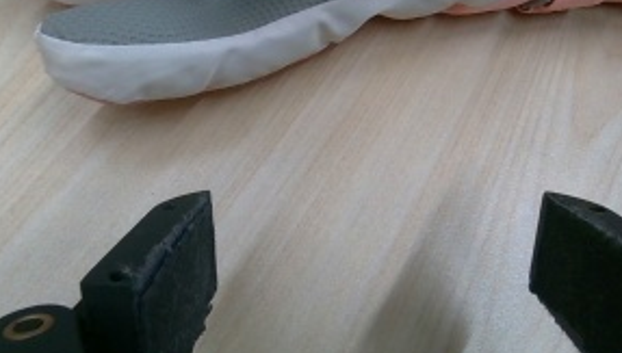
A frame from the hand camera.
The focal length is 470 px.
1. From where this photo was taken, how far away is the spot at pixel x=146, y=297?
6.6 centimeters
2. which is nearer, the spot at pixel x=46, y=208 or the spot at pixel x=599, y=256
the spot at pixel x=599, y=256
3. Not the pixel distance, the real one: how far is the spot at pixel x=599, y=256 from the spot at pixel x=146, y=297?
7.0 centimeters
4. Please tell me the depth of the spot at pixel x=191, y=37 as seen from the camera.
11.7 centimeters
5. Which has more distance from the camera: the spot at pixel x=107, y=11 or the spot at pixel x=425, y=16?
the spot at pixel x=425, y=16
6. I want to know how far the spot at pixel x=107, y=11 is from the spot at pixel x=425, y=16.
9.6 centimeters
